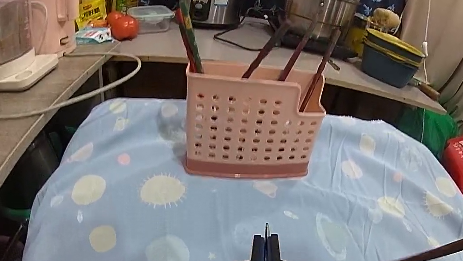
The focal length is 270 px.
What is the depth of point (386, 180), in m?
0.441
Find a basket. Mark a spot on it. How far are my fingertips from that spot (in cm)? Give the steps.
Where the fingertips would meet: at (265, 242), depth ≈ 13.1 cm
Basket: at (247, 128), depth ≈ 34.3 cm
Forward = object depth − fingertip depth = 34.3 − 13.1 = 21.2 cm
Right of the fingertips ≈ -2.4 cm
Down from the fingertips ≈ -8.9 cm
Distance = √(forward² + right² + down²) = √(21.2² + (-2.4)² + (-8.9)²) = 23.1 cm
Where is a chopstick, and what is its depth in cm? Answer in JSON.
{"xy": [274, 40], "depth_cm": 26.1}
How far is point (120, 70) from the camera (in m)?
0.735
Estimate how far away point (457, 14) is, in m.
0.883
